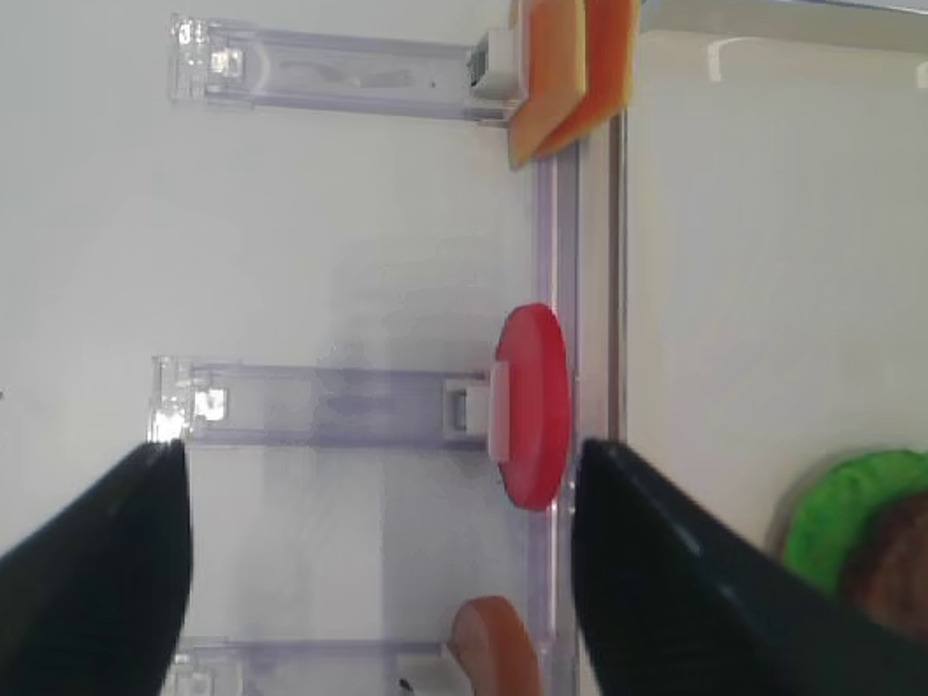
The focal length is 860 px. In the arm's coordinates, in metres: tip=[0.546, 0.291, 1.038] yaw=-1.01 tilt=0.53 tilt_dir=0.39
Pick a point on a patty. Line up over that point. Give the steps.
Patty: pixel (890, 575)
Where the gripper would land: (319, 424)
Offset right in the picture: about 0.233 m
Offset up in the picture: about -0.063 m
Picture right, in the arm's axes = (cos(yaw), sin(yaw)) = (cos(-1.01), sin(-1.01)) = (0.532, -0.847)
Picture up, in the arm's axes = (-sin(yaw), cos(yaw)) = (0.847, 0.532)
Move = offset right * picture right + offset up * picture up = 0.233 * (0.532, -0.847) + (-0.063) * (0.847, 0.532) = (0.071, -0.231) m
Target = tip + move = (0.546, 0.291) + (0.071, -0.231) = (0.617, 0.060) m
Distance to move = sqrt(0.071^2 + (-0.231)^2) = 0.242 m
Already lined up (within 0.02 m)? 0.242 >= 0.02, so no
